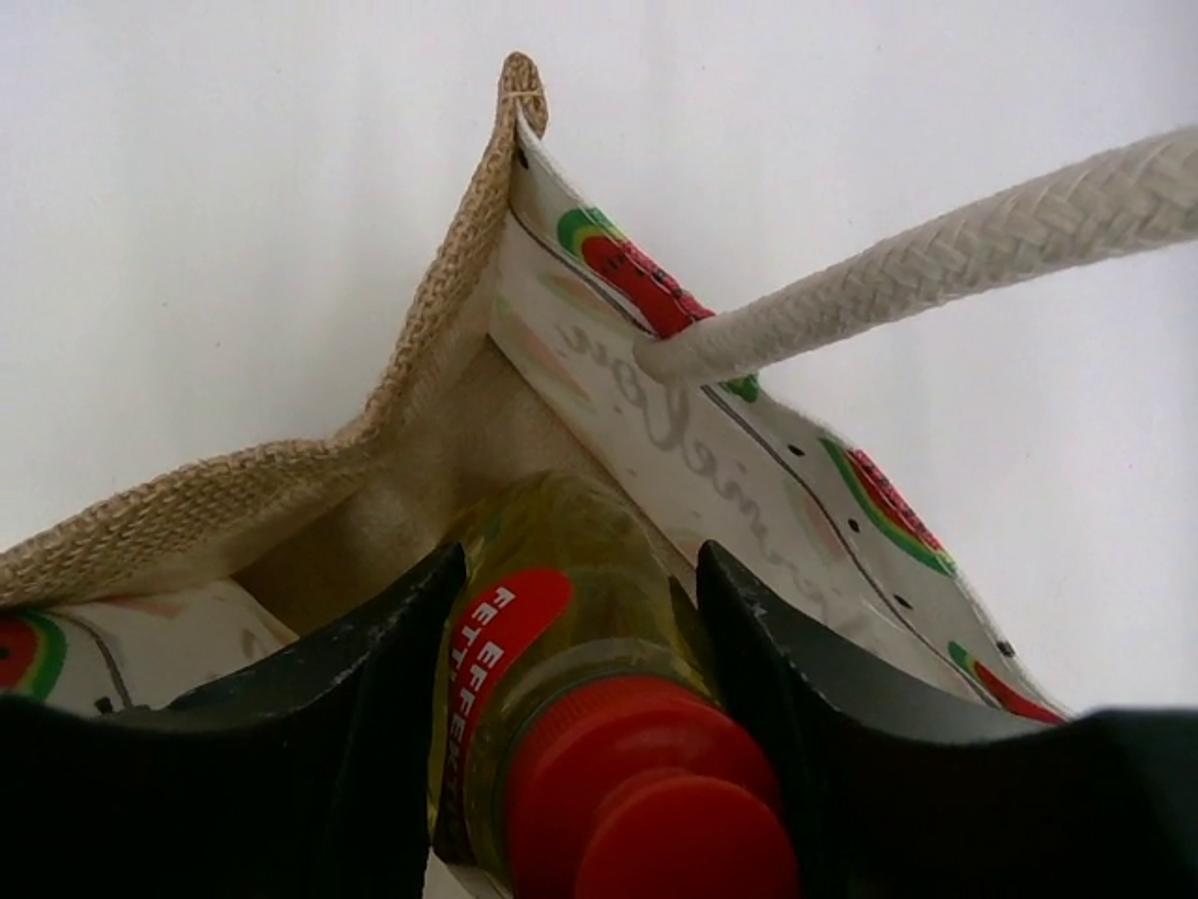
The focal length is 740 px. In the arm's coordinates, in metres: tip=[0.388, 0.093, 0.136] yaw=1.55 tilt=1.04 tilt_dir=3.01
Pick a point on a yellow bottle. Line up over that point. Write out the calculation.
Yellow bottle: at (564, 574)
Going straight down, the gripper lands at: (525, 561)
Gap right in the picture ≈ -0.008 m (measured in the arm's xy plane; from this camera angle, the point appears right of the landing spot)
Gap up in the picture ≈ -0.003 m
Picture right, in the arm's axes = (cos(yaw), sin(yaw)) = (cos(1.55), sin(1.55)) = (0.021, 1.000)
Picture up, in the arm's axes = (-sin(yaw), cos(yaw)) = (-1.000, 0.021)
Move = gap right × picture right + gap up × picture up = -0.008 × (0.021, 1.000) + (-0.003) × (-1.000, 0.021) = (0.003, -0.008) m
Goal = tip + move = (0.388, 0.093) + (0.003, -0.008) = (0.391, 0.085) m
Distance to move = √(0.003² + (-0.008)²) = 0.009 m
Lined up before moving (within 0.02 m)? 0.009 < 0.02, so yes
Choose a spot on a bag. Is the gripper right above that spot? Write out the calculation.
Bag: at (281, 495)
Going straight down, the gripper lands at: (525, 561)
Gap right in the picture ≈ -0.057 m
Gap up in the picture ≈ 0.011 m
Picture right, in the arm's axes = (cos(yaw), sin(yaw)) = (cos(1.55), sin(1.55)) = (0.021, 1.000)
Picture up, in the arm's axes = (-sin(yaw), cos(yaw)) = (-1.000, 0.021)
Move = gap right × picture right + gap up × picture up = -0.057 × (0.021, 1.000) + 0.011 × (-1.000, 0.021) = (-0.012, -0.057) m
Goal = tip + move = (0.388, 0.093) + (-0.012, -0.057) = (0.376, 0.036) m
Distance to move = √((-0.012)² + (-0.057)²) = 0.058 m
Lined up (within 0.02 m)? 0.058 ≥ 0.02, so no
